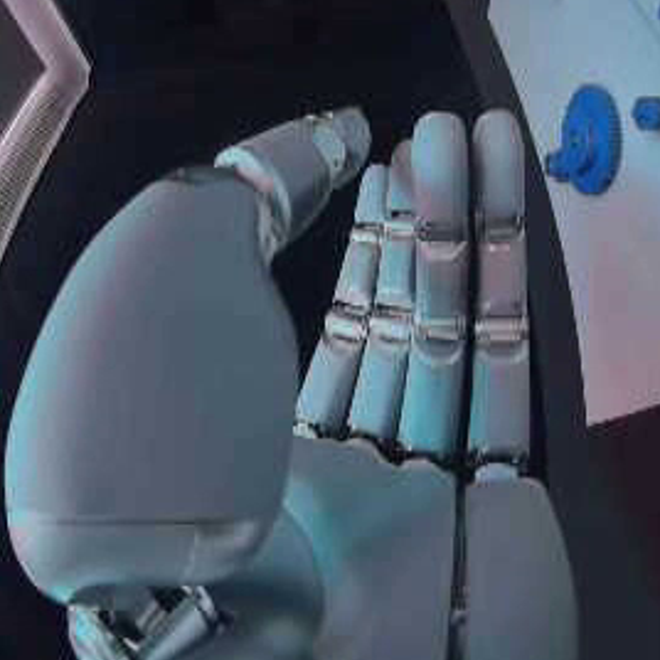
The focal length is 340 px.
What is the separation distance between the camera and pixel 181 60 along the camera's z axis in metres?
1.056

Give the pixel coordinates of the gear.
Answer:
(587,134)

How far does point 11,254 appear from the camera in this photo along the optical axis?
1.012 metres

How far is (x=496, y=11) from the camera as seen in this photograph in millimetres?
317

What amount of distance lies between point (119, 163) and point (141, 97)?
28.2 cm

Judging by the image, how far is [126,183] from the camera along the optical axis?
3.104 feet

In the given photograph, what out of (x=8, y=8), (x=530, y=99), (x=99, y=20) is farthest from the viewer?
(x=99, y=20)

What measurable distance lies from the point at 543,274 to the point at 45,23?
2.032 metres

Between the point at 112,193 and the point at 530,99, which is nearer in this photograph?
the point at 530,99

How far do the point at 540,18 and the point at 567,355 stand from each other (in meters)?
0.245

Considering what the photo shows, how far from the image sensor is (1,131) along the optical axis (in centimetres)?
88.8

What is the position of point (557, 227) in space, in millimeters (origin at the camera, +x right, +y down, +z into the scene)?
(214, -64, 269)

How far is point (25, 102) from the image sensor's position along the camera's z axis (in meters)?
0.959

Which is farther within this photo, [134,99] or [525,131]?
[134,99]

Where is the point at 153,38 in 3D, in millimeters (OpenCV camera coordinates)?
(-820, -1091, 1165)

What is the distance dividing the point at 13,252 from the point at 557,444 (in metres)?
1.764

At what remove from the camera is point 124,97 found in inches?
42.61

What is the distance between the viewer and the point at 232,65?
3.207 feet
